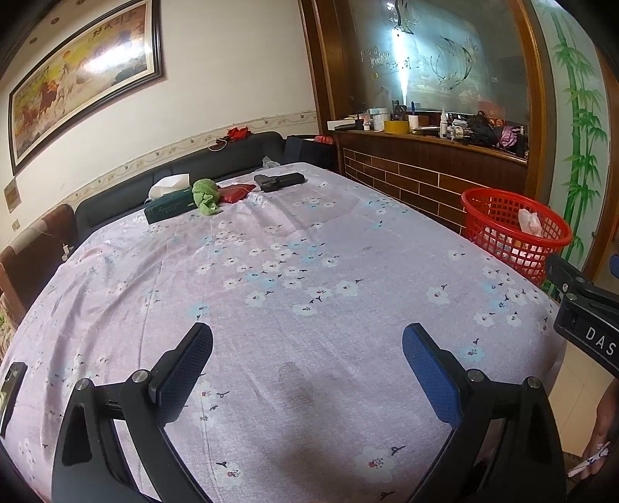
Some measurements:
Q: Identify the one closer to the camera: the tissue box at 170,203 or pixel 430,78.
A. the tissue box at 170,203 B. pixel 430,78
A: A. the tissue box at 170,203
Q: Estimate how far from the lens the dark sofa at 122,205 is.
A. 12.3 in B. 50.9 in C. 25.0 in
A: B. 50.9 in
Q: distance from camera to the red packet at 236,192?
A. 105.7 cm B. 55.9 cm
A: B. 55.9 cm
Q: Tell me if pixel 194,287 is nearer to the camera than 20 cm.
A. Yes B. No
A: B. No
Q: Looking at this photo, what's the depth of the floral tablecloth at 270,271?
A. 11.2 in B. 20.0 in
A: A. 11.2 in
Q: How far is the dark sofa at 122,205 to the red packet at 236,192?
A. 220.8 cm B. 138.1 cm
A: B. 138.1 cm
